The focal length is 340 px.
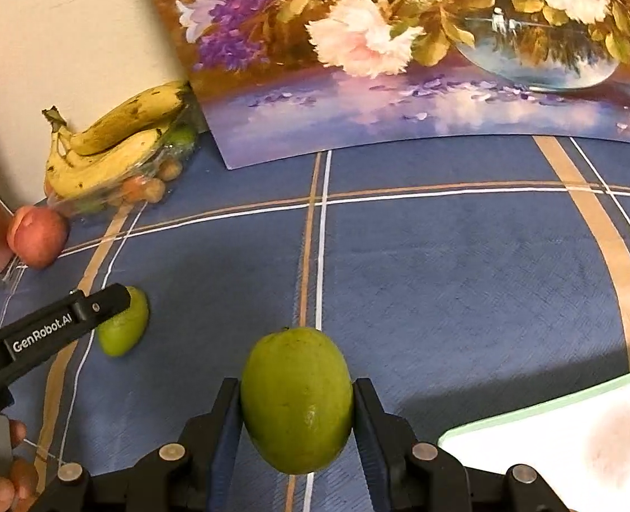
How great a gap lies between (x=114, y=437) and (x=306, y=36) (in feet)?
1.067

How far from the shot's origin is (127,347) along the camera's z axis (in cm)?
21.0

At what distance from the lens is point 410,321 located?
180 millimetres

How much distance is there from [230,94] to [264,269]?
158mm

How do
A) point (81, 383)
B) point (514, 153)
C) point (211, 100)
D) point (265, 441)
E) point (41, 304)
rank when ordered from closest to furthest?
point (265, 441), point (81, 383), point (514, 153), point (211, 100), point (41, 304)

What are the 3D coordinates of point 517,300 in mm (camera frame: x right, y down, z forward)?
(115, 22, 169)

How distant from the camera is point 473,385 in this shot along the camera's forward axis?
151mm

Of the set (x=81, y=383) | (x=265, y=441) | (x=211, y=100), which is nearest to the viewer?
(x=265, y=441)

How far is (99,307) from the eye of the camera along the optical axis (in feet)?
0.536

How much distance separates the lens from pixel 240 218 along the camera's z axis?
10.49 inches

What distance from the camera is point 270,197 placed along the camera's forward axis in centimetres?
27.2

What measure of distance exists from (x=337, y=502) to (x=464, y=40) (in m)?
0.317

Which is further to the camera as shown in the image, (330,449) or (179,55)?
(179,55)

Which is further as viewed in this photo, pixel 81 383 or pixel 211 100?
pixel 211 100

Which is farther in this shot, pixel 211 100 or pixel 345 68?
pixel 211 100

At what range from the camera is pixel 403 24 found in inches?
8.35

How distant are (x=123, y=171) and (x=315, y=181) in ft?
0.611

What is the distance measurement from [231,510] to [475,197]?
24.9 centimetres

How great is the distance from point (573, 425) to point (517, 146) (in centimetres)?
21.8

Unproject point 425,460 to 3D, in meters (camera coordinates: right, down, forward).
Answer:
(0.027, 0.047, 0.068)

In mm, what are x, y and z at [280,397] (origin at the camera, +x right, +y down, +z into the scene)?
(-10, 41, 93)

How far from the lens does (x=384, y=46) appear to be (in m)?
0.227

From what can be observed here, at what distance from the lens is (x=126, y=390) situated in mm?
199
